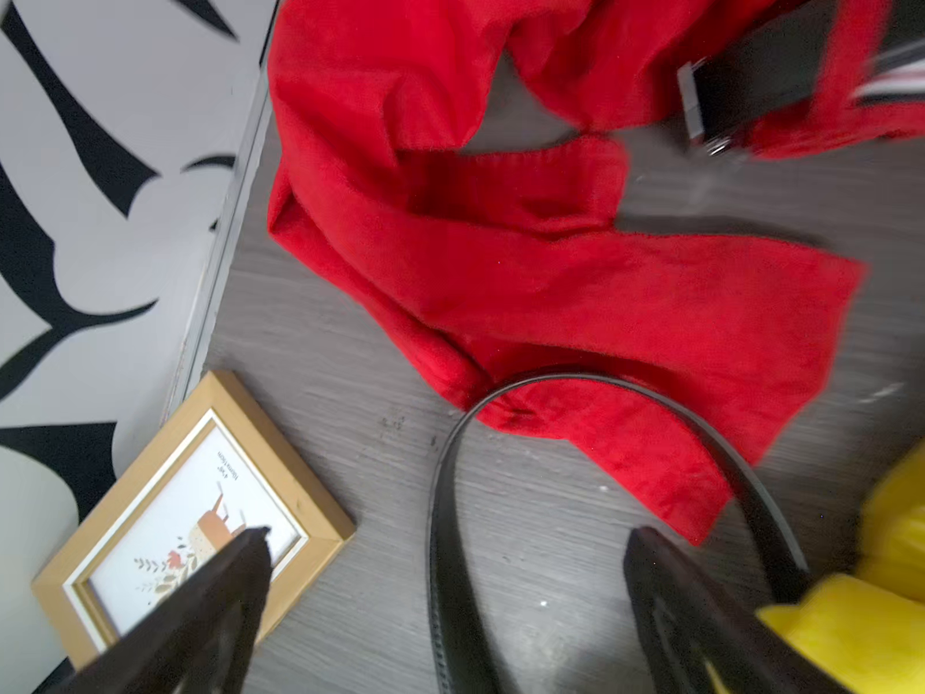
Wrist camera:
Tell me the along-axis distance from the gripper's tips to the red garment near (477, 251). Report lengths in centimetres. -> 14 centimetres
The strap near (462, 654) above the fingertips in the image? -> no
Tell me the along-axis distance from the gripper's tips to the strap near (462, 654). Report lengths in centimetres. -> 6 centimetres
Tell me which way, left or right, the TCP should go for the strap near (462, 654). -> right
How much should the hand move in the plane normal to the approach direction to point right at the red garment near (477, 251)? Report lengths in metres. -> right: 0.02 metres; up: 0.03 metres
